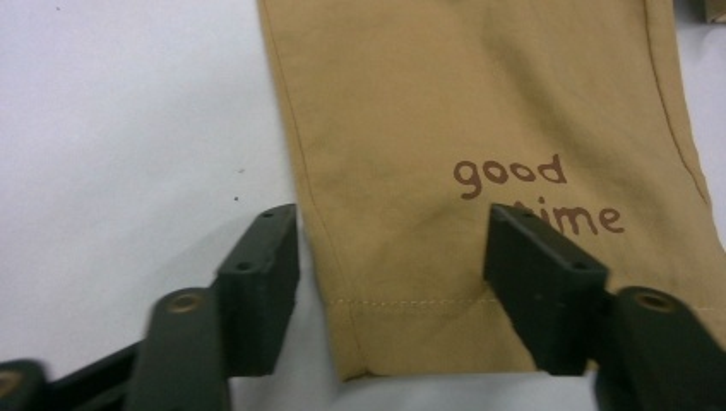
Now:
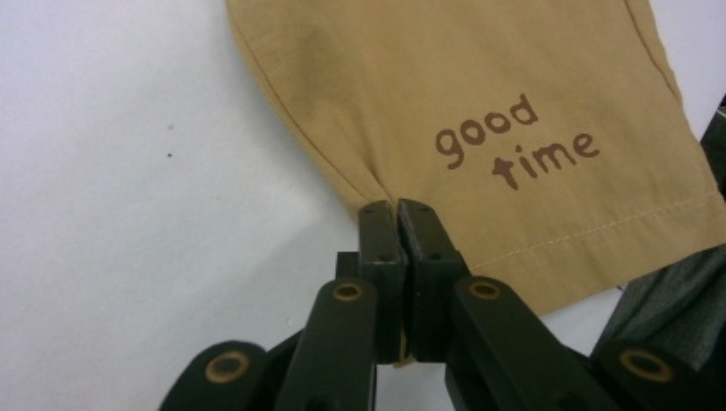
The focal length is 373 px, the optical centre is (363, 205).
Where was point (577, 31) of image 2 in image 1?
[643, 137]
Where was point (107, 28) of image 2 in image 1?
[194, 67]
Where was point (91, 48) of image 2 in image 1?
[176, 84]
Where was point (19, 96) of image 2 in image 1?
[101, 120]
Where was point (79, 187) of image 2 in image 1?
[139, 219]
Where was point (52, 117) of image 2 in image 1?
[127, 144]
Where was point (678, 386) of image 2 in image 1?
on the gripper
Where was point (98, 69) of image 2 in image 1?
[179, 105]
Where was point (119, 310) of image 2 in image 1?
hidden
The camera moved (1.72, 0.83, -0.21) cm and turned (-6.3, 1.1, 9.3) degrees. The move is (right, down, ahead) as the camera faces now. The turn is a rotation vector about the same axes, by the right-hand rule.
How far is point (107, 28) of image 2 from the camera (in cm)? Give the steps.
In image 1: (194, 67)
Lens distortion: small
With the camera's turn undone = (194, 67) rotated by (6.3, -1.1, -9.3) degrees = (153, 49)
Disparity in x = 153 − 107 = 46 px
Pixels from centre = 153 − 363 = -210 px
Depth = (focal length × move right − pixels from centre × move ahead) / disparity = (373 × 1.72 − (-210) × (-0.21)) / 46 = (641.56 − 44.1) / 46 = 597.46 / 46 = 13.0 cm
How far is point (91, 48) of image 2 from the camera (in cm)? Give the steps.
In image 1: (176, 84)
Lens distortion: small
With the camera's turn undone = (176, 84) rotated by (6.3, -1.1, -9.3) degrees = (138, 70)
Disparity in x = 138 − 91 = 47 px
Pixels from centre = 138 − 363 = -225 px
Depth = (focal length × move right − pixels from centre × move ahead) / disparity = (373 × 1.72 − (-225) × (-0.21)) / 47 = (641.56 − 47.25) / 47 = 594.31 / 47 = 12.6 cm
